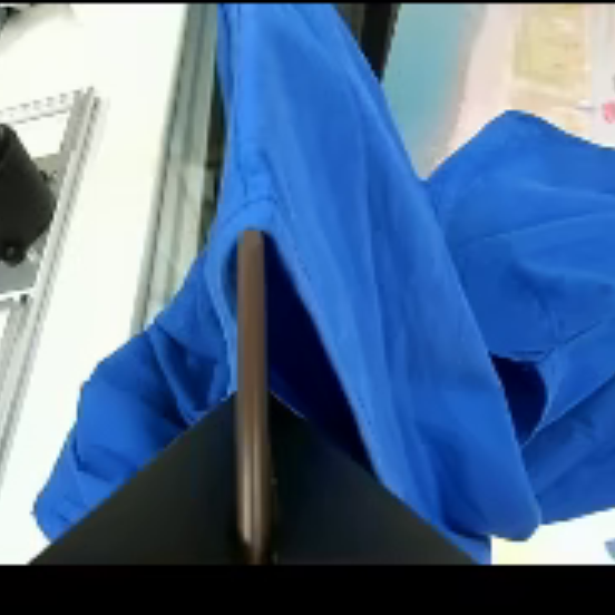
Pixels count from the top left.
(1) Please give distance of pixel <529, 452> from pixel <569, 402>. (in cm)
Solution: approx. 4.5 centimeters
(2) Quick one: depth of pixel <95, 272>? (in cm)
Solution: approx. 62.2 centimeters
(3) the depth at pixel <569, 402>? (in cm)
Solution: approx. 37.9 centimeters
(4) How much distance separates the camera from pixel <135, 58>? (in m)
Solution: approx. 0.886 meters
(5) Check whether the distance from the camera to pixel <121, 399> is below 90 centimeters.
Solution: yes
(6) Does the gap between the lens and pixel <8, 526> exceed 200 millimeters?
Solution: yes
